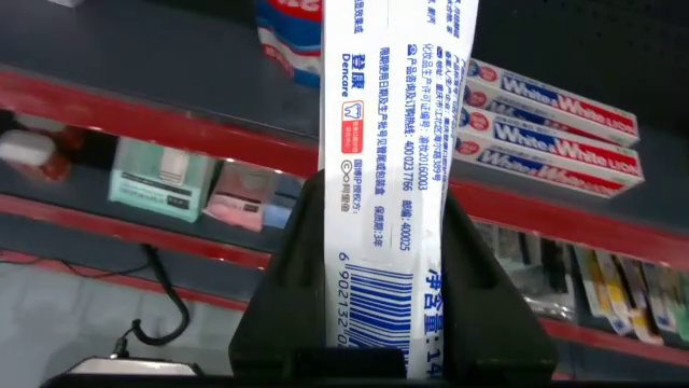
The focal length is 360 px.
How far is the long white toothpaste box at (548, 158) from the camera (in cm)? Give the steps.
Actual size ≈ 5.1 cm
Opposite edges: (543, 180), (556, 130)
Size in the image = √((556 − 543)² + (180 − 130)²) = 52 px
Depth = focal length × actual size / size in the image = 360 × 5.1 / 52 = 35.3 cm
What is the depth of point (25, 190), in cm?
71.3
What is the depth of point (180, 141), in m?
0.360
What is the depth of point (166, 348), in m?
1.063
